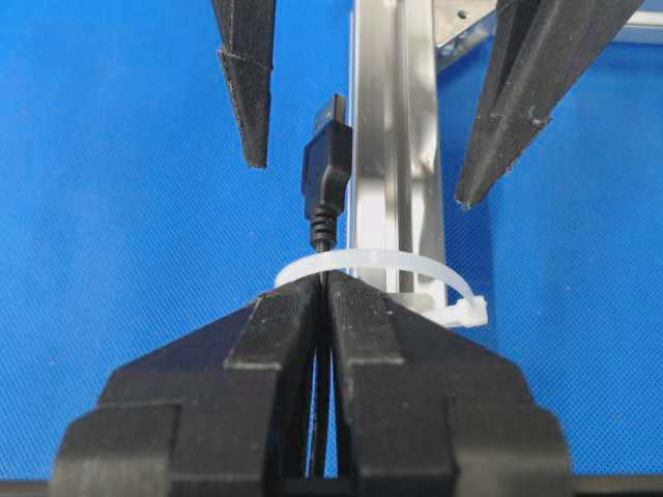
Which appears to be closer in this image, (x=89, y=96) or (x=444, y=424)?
(x=444, y=424)

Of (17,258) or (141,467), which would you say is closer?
(141,467)

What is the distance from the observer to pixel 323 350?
5.31 inches

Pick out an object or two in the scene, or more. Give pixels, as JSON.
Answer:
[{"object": "wire", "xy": [323, 233]}]

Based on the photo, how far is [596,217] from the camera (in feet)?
0.817

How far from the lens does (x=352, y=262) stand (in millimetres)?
151

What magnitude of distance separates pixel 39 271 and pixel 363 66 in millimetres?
135

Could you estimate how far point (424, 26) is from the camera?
0.249 metres

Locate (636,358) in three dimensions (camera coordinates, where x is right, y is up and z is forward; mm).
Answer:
(104, -34, 225)

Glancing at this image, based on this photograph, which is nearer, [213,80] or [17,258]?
[17,258]

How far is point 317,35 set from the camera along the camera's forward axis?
28.5 cm

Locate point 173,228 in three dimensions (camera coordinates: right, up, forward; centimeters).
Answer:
(-5.5, 1.1, 24.2)

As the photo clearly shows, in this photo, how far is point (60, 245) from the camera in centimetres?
23.7

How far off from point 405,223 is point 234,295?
6.4cm

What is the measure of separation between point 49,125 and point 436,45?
0.496 ft

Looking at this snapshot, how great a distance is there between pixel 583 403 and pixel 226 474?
6.75 inches

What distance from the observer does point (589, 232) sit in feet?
0.808

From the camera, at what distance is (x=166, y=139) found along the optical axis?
0.851ft
